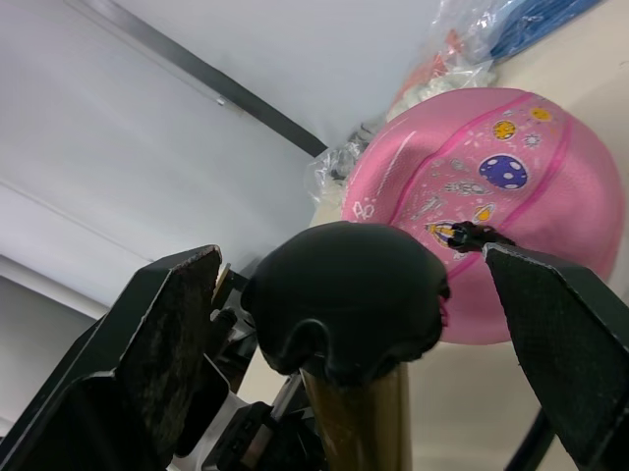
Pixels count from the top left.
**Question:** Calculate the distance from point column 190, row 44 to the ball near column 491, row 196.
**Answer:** roughly 1.06 m

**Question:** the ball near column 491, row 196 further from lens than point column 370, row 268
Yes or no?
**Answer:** Yes

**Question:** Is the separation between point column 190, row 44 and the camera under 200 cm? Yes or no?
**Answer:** Yes

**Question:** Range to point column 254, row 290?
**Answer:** Approximately 0.09 m.

